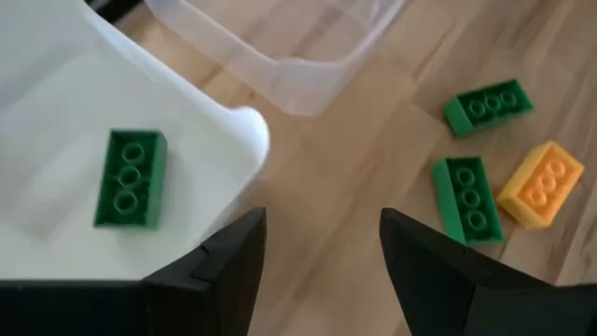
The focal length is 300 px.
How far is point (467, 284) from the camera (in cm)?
6.0
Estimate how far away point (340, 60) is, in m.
0.267
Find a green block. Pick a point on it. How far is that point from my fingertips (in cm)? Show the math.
Where the fingertips would meet: at (328, 223), depth ≈ 11.0 cm
Green block: at (129, 177), depth ≈ 19.7 cm
Ahead = object depth − fingertip depth = 19.7 − 11.0 = 8.7 cm
Right of the fingertips ≈ -12.2 cm
Down from the fingertips ≈ -1.5 cm
Total distance = √(ahead² + right² + down²) = √(8.7² + (-12.2)² + (-1.5)²) = 15.1 cm
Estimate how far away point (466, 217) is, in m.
0.214
